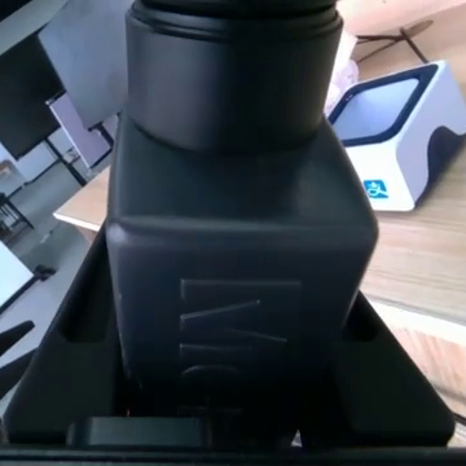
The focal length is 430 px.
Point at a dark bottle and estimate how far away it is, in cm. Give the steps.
Location: (242, 233)
Edges: (109, 199), (366, 199)
Size in the image = 366 - 109 = 257 px
Physical size ≈ 3.6 cm
Distance = focal length * physical size / size in the image = 430 * 3.6 / 257 = 6.0 cm
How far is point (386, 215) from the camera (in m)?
0.341
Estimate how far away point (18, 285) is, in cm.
416.0
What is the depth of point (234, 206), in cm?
5.7
